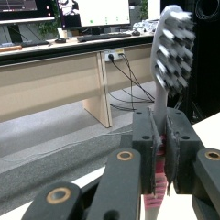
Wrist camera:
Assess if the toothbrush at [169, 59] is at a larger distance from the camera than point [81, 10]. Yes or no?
No
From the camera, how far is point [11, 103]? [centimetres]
~140.0 centimetres
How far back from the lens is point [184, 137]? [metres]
~0.078 metres
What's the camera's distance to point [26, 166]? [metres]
~1.495 metres
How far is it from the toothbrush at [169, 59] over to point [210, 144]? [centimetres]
~42.6 centimetres
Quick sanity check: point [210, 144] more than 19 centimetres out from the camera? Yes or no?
Yes
